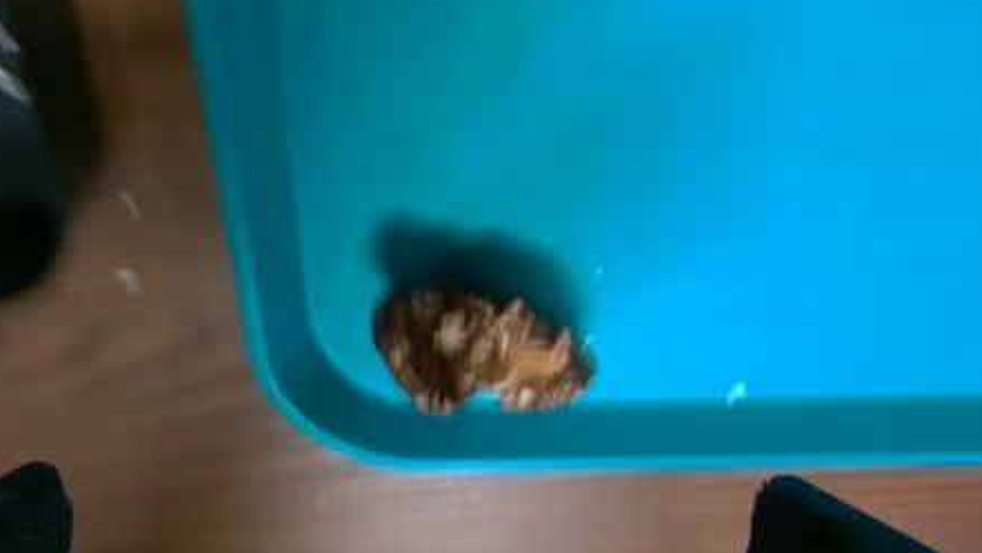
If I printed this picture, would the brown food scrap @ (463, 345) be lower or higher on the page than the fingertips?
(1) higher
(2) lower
1
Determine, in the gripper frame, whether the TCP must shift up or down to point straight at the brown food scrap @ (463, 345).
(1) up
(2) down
2
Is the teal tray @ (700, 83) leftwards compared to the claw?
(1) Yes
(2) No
2
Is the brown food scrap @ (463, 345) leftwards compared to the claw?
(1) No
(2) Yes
1
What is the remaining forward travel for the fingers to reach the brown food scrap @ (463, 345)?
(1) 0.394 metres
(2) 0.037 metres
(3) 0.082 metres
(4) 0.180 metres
3
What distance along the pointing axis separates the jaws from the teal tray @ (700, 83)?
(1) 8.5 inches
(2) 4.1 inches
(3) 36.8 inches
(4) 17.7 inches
2
